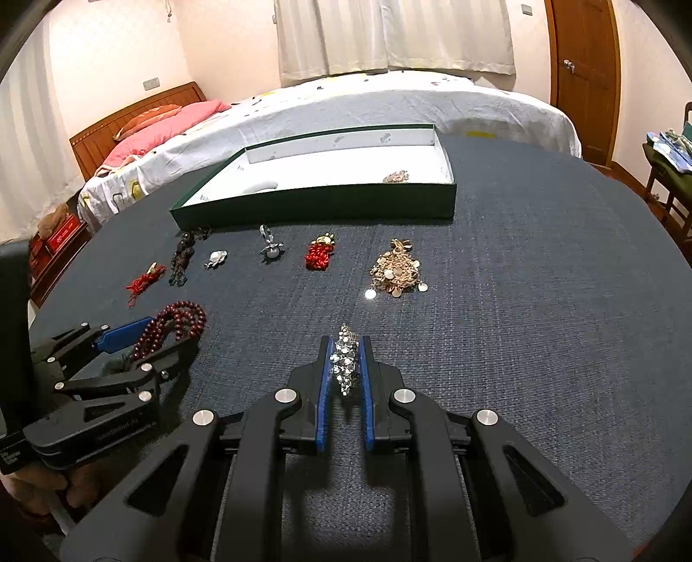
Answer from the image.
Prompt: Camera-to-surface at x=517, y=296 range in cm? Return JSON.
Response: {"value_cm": 15.3}

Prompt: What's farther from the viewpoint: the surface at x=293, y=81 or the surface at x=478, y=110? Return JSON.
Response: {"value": "surface at x=293, y=81"}

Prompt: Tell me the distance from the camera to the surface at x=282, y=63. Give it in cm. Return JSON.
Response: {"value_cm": 146.7}

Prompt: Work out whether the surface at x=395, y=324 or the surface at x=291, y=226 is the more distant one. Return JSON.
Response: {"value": "surface at x=291, y=226"}

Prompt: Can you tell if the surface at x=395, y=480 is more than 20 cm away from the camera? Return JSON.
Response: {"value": false}

